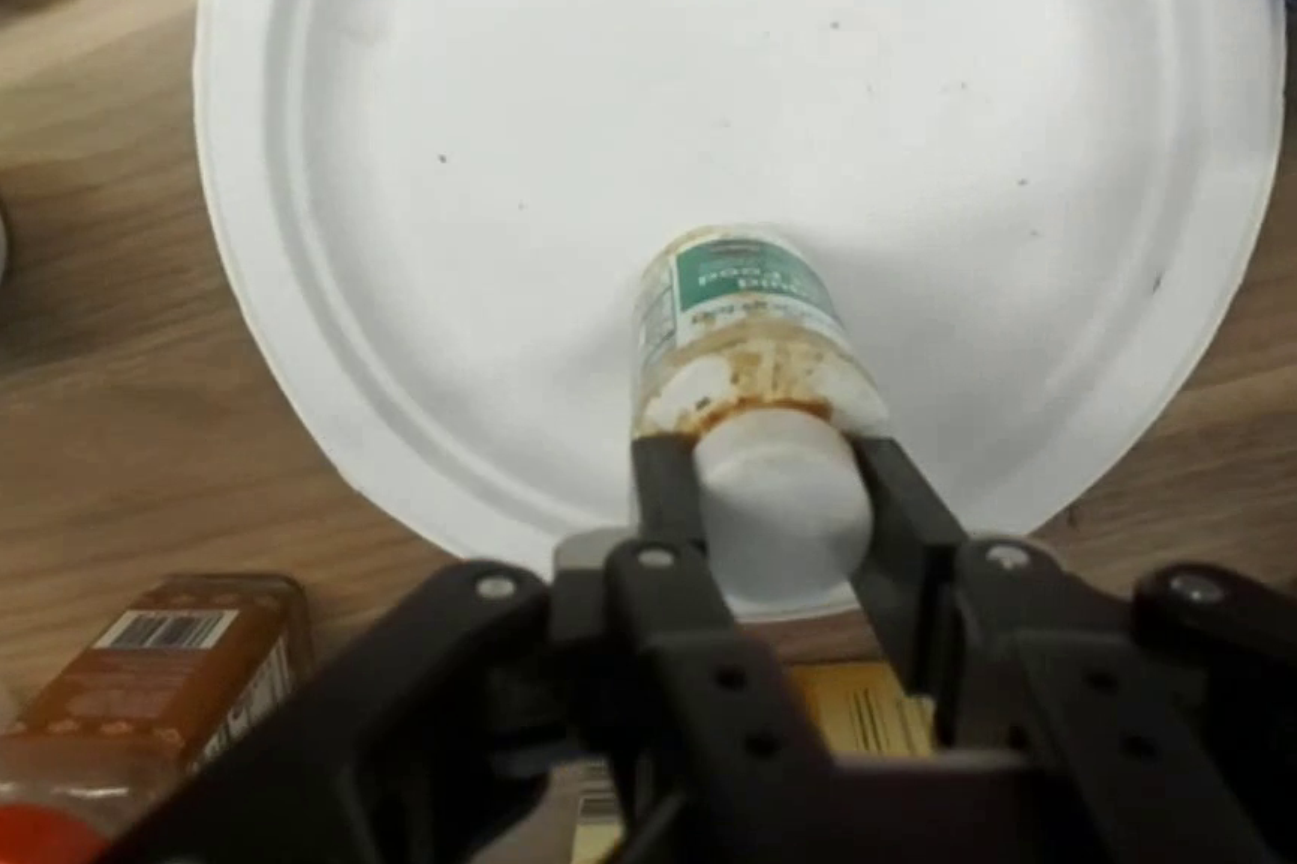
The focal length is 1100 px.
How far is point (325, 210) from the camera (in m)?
0.253
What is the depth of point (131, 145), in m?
0.261
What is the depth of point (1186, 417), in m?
0.250
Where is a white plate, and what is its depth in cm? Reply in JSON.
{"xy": [896, 35], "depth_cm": 23.2}
